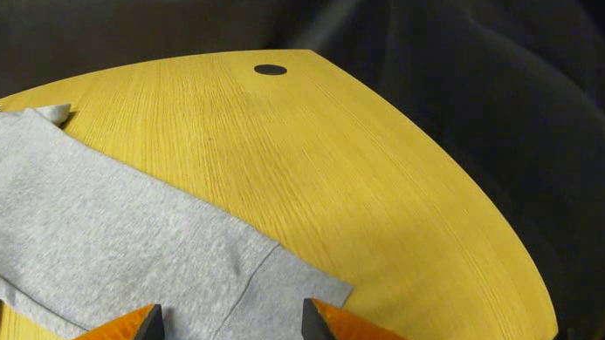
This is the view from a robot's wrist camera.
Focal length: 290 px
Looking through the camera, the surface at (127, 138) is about 26.6 cm away.
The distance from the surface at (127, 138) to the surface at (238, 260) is 21.0 cm.
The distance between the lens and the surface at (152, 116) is 31.1 cm.
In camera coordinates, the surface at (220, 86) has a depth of 40.6 cm.
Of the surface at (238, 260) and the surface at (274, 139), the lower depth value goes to the surface at (238, 260).
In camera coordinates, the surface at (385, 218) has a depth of 23.8 cm.
